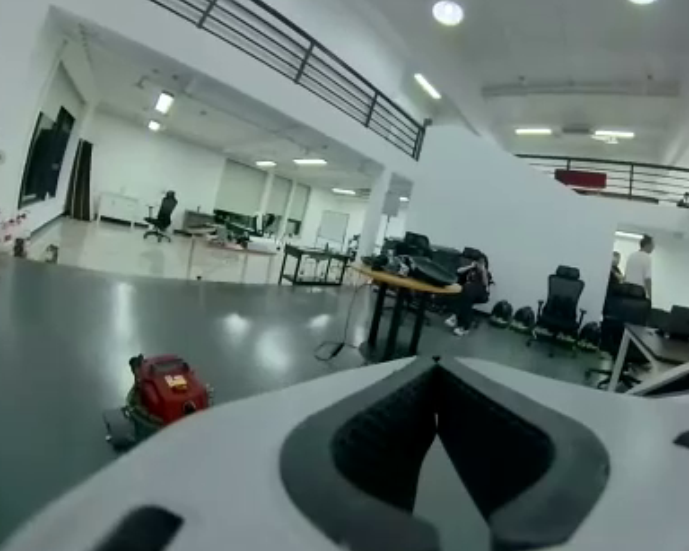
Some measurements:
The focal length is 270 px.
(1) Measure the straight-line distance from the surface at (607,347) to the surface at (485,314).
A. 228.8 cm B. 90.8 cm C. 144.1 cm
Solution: A
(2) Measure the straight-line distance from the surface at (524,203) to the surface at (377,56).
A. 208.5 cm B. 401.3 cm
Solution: B
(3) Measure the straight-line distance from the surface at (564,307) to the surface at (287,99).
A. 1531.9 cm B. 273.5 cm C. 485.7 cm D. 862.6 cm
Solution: C
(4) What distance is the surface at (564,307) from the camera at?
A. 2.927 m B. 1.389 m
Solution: A
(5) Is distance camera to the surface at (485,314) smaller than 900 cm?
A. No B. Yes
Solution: B
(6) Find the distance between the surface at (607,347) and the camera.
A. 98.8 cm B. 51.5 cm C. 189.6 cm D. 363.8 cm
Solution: C
